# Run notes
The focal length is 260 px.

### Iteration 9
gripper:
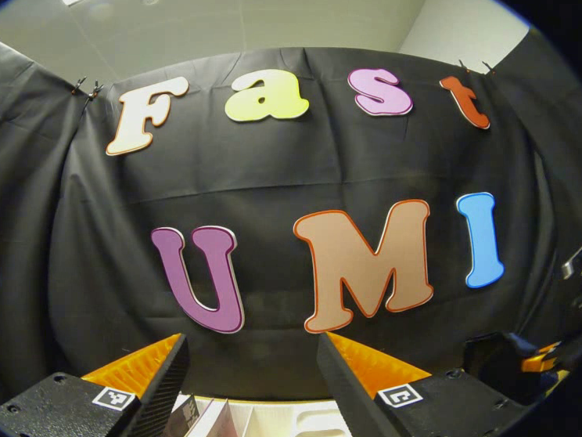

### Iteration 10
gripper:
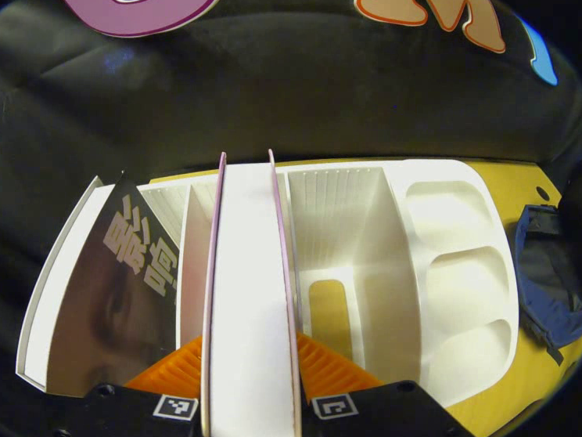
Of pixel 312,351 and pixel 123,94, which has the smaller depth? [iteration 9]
pixel 312,351
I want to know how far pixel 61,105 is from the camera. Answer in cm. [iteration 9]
53.3 cm
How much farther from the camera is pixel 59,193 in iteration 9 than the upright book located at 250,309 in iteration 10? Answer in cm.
40.2 cm
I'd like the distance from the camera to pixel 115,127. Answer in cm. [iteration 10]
28.4 cm
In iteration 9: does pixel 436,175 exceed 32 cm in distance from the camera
yes
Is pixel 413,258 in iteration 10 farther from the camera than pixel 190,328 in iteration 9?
no
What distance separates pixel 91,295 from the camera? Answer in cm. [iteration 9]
47.5 cm
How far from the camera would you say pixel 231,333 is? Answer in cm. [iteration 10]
9.9 cm
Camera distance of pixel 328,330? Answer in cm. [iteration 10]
26.0 cm
